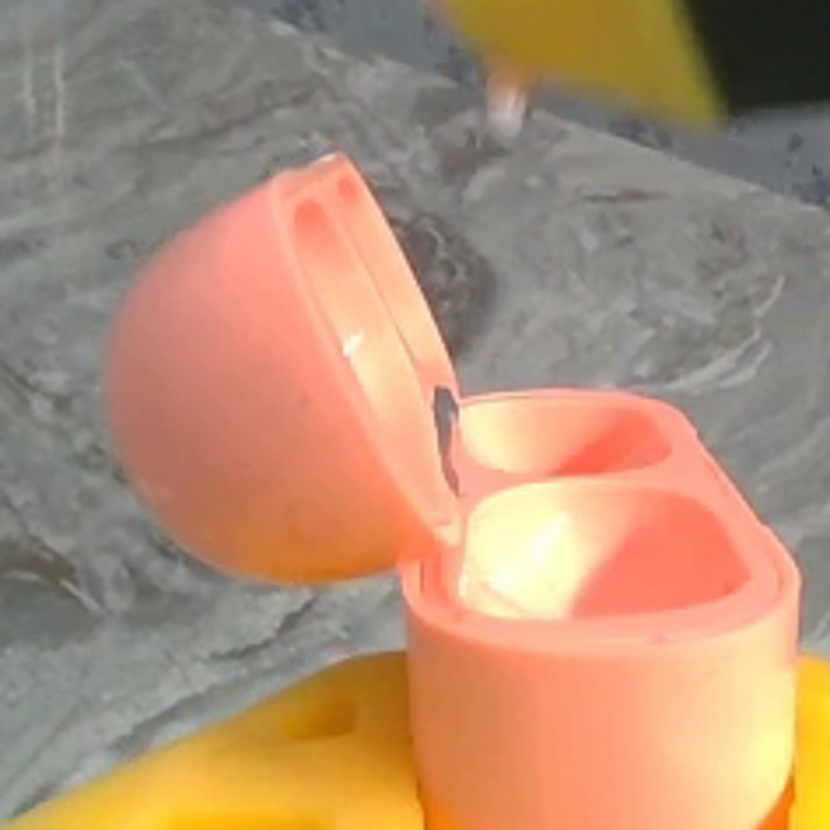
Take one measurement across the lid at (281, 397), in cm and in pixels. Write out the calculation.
True size: about 1.9 cm
Opposite edges: (200, 223), (363, 572)
Apparent size = sqrt((363 - 200)^2 + (572 - 223)^2) = 385 px
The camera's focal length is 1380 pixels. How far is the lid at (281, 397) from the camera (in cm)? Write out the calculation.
Depth = focal length * true size / apparent size = 1380 * 1.9 / 385 = 6.8 cm
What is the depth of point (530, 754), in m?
0.065
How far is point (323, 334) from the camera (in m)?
0.063
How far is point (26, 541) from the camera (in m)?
0.448
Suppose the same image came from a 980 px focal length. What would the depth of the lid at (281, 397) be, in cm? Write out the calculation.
Depth = focal length * true size / apparent size = 980 * 1.9 / 385 = 4.8 cm
